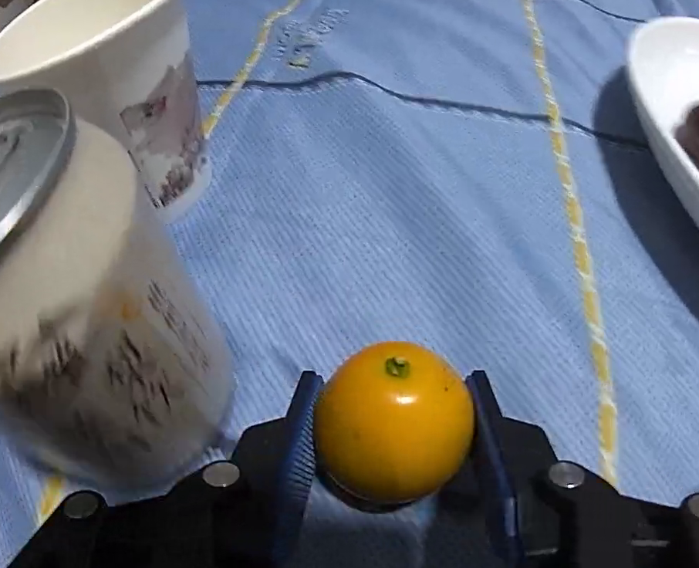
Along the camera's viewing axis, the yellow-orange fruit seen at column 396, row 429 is 0.09 m out.
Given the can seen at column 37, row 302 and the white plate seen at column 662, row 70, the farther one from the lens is the white plate.
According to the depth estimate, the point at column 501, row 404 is 0.12 m from the camera.
